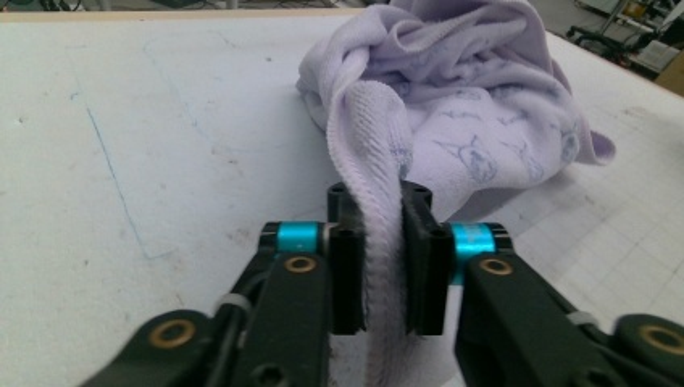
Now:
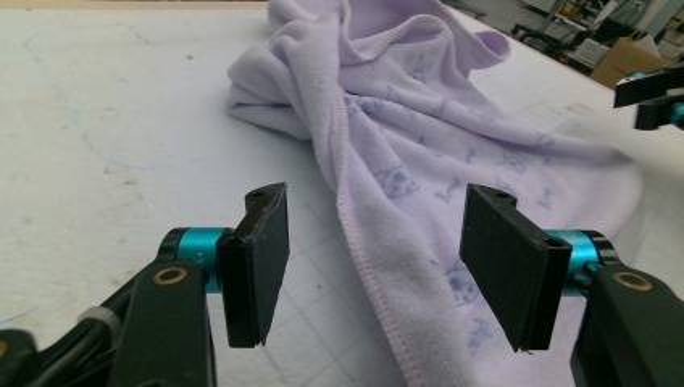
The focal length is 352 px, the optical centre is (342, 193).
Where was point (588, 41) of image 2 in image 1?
[654, 43]
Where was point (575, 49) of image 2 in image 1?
[638, 52]
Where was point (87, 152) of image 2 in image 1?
[198, 136]
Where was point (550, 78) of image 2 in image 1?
[607, 81]
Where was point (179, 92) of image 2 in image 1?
[264, 89]
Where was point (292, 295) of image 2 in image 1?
hidden
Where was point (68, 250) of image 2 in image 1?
[194, 210]
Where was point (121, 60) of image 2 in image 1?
[215, 61]
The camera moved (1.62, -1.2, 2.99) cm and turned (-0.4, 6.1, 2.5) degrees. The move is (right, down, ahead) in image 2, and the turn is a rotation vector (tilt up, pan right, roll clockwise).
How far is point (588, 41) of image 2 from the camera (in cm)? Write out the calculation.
Same point in image 1: (654, 43)
Lens distortion: small
Without the rotation = (654, 43) rotated by (0.4, -6.1, -2.5) degrees = (587, 41)
Shift in x = 587 − 588 = -1 px, too small to triangulate
Depth ≈ 274.8 cm
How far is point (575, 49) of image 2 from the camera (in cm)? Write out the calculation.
Same point in image 1: (638, 52)
Lens distortion: small
Without the rotation = (638, 52) rotated by (0.4, -6.1, -2.5) degrees = (574, 49)
Shift in x = 574 − 575 = -1 px, too small to triangulate
Depth ≈ 283.3 cm
